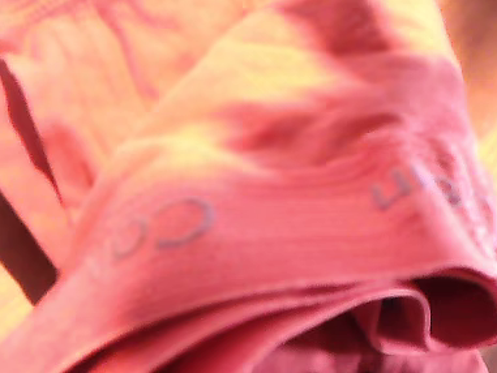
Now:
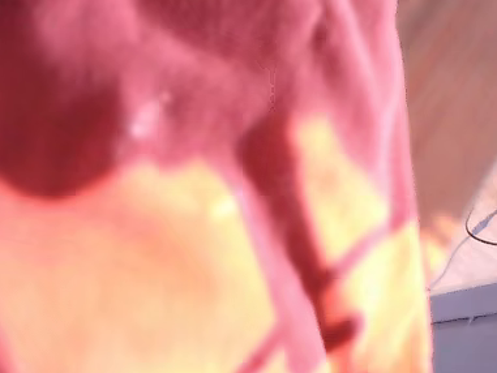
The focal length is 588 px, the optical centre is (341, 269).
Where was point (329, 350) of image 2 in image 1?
out of view
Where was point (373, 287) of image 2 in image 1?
out of view
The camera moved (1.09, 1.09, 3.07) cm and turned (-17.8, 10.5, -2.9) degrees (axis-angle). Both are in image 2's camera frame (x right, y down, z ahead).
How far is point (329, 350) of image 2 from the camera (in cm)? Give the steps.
In image 1: out of view, so can't triangulate
Depth by eye ~ 11.8 cm
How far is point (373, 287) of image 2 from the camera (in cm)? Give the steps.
In image 1: out of view, so can't triangulate
Depth by eye ~ 12.4 cm
